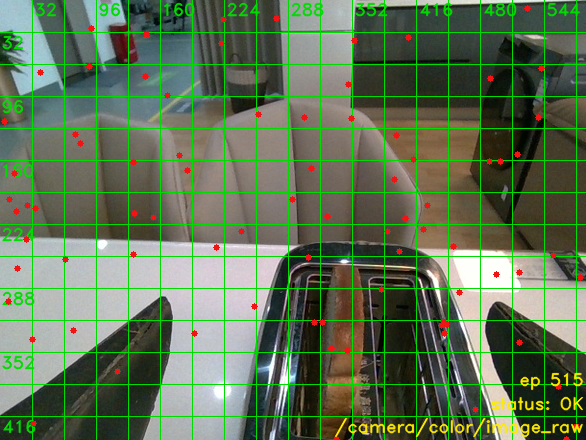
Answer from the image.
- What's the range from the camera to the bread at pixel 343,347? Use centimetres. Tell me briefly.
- Roughly 22.2 centimetres from the viewpoint.
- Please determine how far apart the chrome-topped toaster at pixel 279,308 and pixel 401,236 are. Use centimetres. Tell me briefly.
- ~58.0 centimetres
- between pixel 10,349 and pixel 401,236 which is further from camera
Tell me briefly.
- Pixel 401,236, it's more distant.
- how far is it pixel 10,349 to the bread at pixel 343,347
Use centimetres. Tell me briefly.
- Just about 52.3 centimetres.
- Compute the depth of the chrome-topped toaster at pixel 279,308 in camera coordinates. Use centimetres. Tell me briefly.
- I'd estimate 30.6 centimetres.
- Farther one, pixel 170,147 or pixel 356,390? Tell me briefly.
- Looks like pixel 170,147.
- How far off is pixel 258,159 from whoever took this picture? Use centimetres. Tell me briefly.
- Roughly 84.3 centimetres from the viewpoint.
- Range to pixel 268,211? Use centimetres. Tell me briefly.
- The camera is 87.7 centimetres from pixel 268,211.
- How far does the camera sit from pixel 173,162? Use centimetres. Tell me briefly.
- Roughly 79.0 centimetres from the viewpoint.
